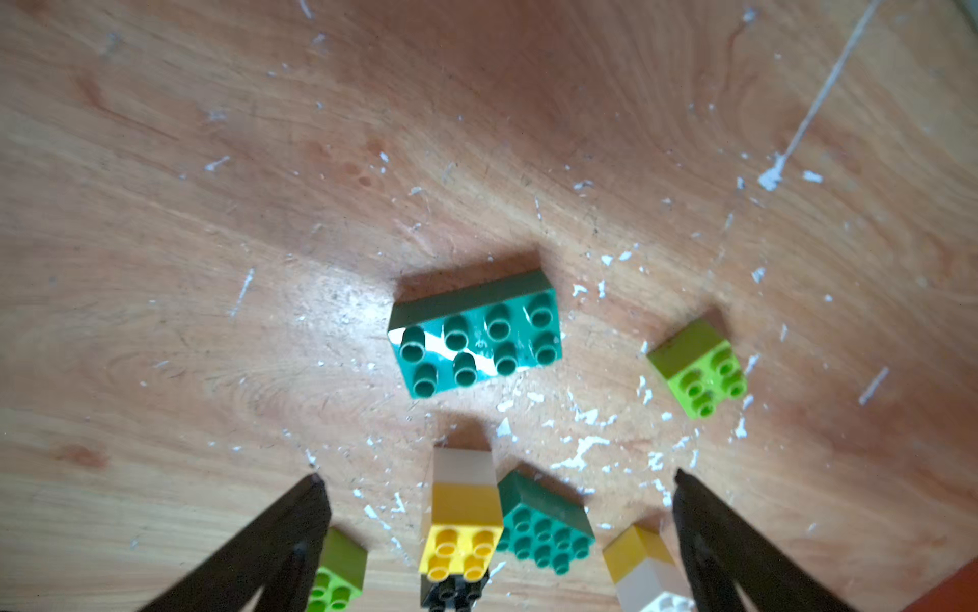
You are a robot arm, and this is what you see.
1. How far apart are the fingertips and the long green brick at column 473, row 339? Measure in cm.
5.1 centimetres
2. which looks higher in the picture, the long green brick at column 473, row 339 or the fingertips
the long green brick at column 473, row 339
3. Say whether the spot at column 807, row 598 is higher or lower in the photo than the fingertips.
lower
